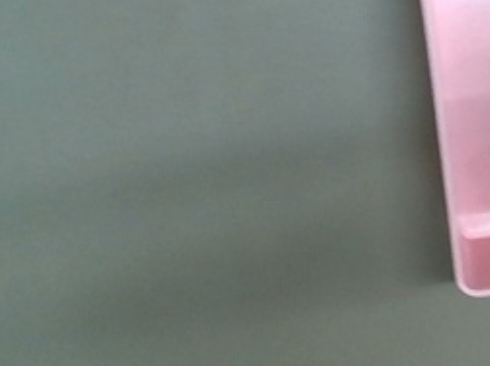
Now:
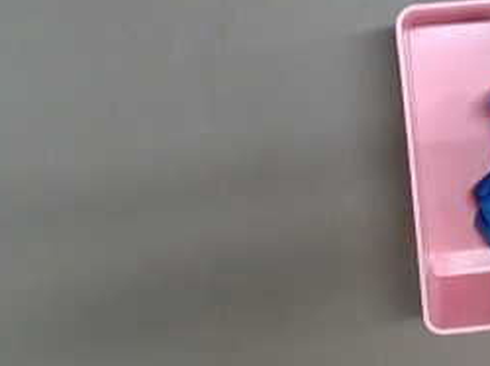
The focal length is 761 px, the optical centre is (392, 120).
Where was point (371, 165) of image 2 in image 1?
[395, 125]
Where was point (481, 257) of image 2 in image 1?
out of view
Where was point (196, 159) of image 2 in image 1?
[215, 125]
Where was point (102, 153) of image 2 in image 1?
[117, 123]
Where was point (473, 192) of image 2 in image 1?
out of view
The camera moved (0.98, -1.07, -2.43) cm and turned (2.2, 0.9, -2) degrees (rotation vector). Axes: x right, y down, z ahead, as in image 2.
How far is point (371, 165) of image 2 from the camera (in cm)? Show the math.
Same point in image 1: (395, 125)
Lens distortion: small
With the camera's turn undone = (395, 125) rotated by (-2.2, -0.9, 2) degrees = (382, 154)
Disparity in x = 382 - 371 = 11 px
Pixels from centre = 382 - 392 = -10 px
Depth = (focal length × move right - pixels from centre × move ahead) / disparity = (761 × 0.98 - (-10) × (-2.43)) / 11 = (745.78 - 24.3) / 11 = 721.48 / 11 = 65.6 cm
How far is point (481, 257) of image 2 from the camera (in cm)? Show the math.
Same point in image 1: out of view, so can't triangulate
Depth by eye ≈ 65.4 cm
